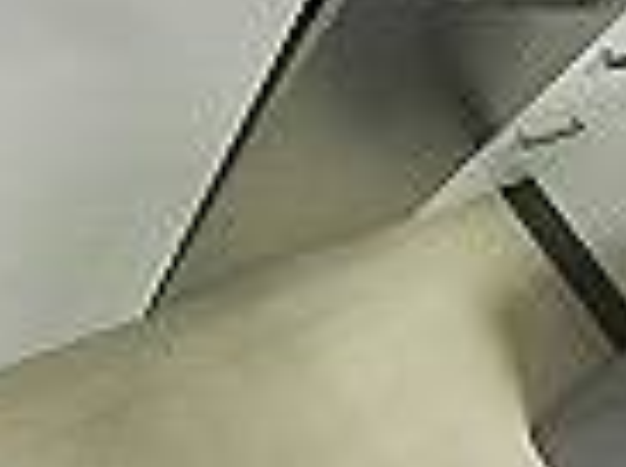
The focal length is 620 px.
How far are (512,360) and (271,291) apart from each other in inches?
23.56

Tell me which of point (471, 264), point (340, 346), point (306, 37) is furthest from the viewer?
point (471, 264)

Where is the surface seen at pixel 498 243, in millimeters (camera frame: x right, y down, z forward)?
(497, 27, 1629)

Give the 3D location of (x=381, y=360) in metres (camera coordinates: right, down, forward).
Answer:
(0.141, 0.258, 1.252)

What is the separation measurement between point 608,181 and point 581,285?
0.30 meters

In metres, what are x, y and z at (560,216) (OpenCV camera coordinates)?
(0.666, -0.047, 1.623)

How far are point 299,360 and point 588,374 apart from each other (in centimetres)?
79.4

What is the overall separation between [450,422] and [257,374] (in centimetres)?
41.5

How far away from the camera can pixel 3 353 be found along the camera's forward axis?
0.85m

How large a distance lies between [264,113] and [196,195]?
170 millimetres

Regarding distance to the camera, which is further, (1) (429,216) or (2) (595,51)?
(1) (429,216)

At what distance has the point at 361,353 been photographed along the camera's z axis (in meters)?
1.24

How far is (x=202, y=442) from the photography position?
1.02 m

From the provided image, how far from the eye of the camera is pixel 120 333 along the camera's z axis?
1.06m

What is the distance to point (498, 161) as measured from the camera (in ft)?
4.41

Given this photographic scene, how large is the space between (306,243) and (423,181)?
25.2 cm

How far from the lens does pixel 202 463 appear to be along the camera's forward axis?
1.00 metres

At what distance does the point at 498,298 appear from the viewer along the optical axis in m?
1.51

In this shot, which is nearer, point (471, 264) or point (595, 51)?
point (595, 51)

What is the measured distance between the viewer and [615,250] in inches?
59.85

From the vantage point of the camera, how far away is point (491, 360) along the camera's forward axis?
138.1 cm

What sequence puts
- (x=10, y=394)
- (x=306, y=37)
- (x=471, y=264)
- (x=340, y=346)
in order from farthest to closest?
1. (x=471, y=264)
2. (x=340, y=346)
3. (x=10, y=394)
4. (x=306, y=37)

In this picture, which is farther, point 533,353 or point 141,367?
point 533,353
